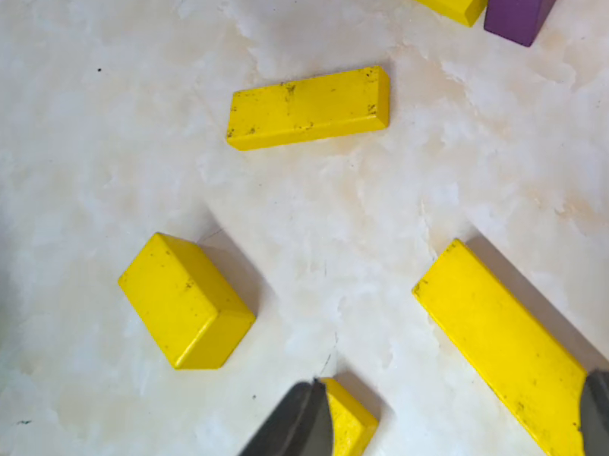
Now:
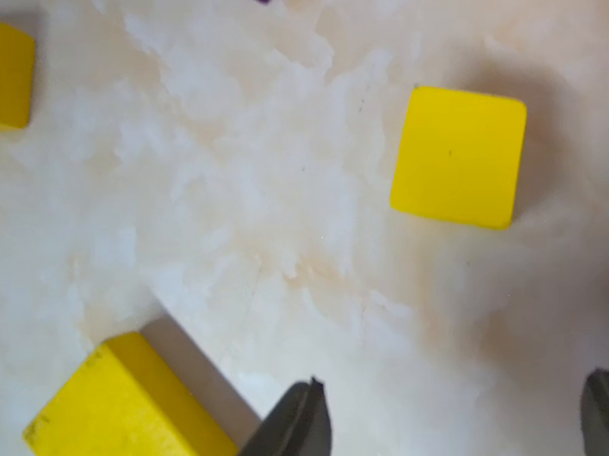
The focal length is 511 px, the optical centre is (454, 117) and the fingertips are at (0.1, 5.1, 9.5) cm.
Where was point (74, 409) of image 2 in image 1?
[441, 277]
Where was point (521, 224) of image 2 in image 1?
out of view
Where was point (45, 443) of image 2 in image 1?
[426, 295]
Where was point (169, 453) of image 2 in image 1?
[503, 303]
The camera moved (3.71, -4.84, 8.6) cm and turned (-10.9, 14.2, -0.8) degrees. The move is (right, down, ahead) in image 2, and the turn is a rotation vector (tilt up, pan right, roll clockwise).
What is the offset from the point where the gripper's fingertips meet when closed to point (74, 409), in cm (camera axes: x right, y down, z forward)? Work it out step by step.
Match in image 1: (441, 277)
Lens distortion: small
With the camera's turn undone = (441, 277) rotated by (10.9, -14.2, 0.8) degrees = (312, 178)
Shift in x = 312 - 74 = 238 px
Pixels from centre = 312 - 454 = -142 px
Depth = (focal length * move right - pixels from centre * move ahead) / shift = (511 * 3.71 - (-142) * 8.6) / 238 = (1895.81 - (-1221.2)) / 238 = 3117.01 / 238 = 13.1 cm
Right of the camera: about -9.8 cm
Down from the camera: about 7.0 cm
Offset = (right, down, depth) - fingertips = (-9.8, 7.0, 13.1) - (0.1, 5.1, 9.5) = (-9.9, 1.9, 3.6) cm
Between the fingers? no
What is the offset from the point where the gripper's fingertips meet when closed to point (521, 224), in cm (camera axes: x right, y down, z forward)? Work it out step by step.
Match in image 1: out of view, so can't triangulate
Estimated depth: about 15.0 cm
Right of the camera = (x - centre x) * depth / focal length = (521 - 454) * 15.0 / 511 = 2.0 cm
Down from the camera = (y - centre y) * depth / focal length = (224 - 117) * 15.0 / 511 = 3.1 cm
Offset = (right, down, depth) - fingertips = (2.0, 3.1, 15.0) - (0.1, 5.1, 9.5) = (1.9, -2.0, 5.5) cm
Between the fingers? no
